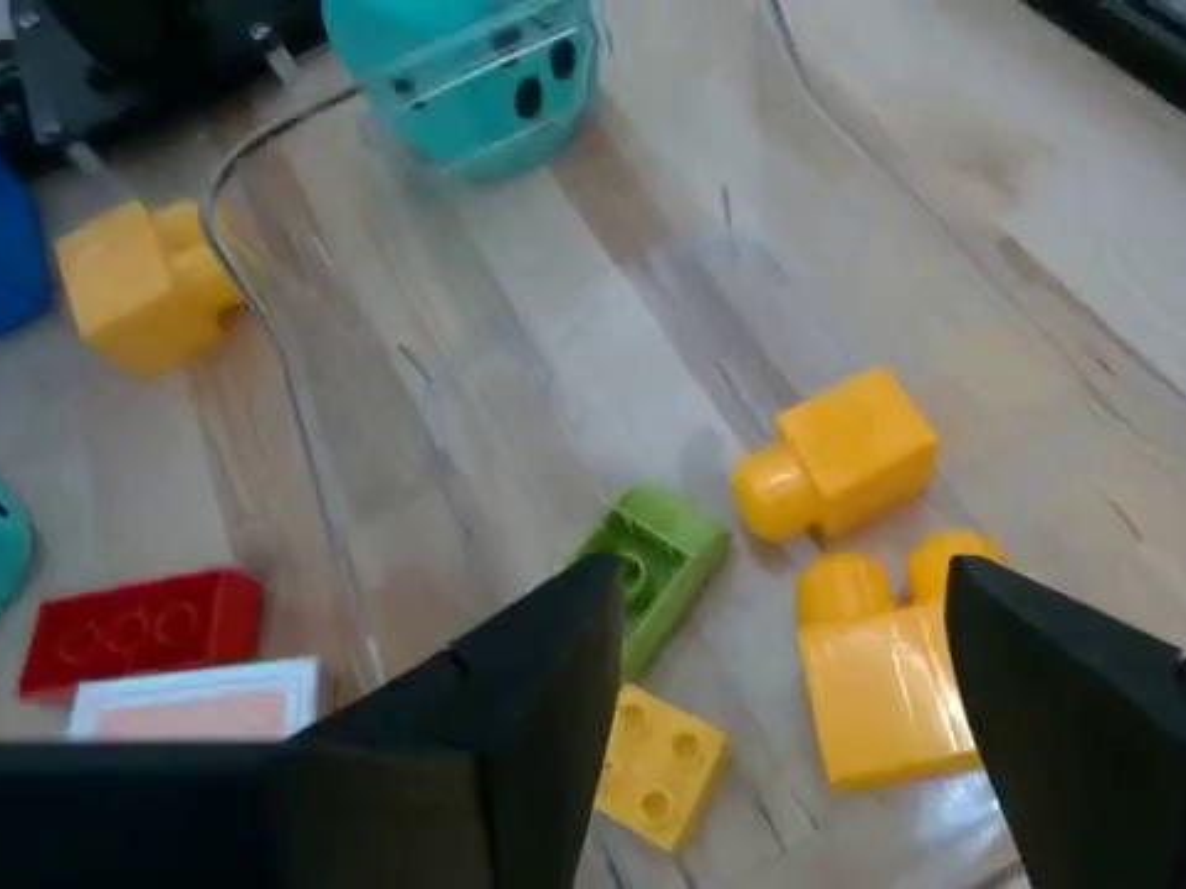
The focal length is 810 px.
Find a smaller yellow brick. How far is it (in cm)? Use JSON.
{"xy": [665, 756], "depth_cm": 21.3}
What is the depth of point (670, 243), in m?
0.327
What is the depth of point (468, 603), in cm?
26.5
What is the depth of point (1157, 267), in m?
0.290
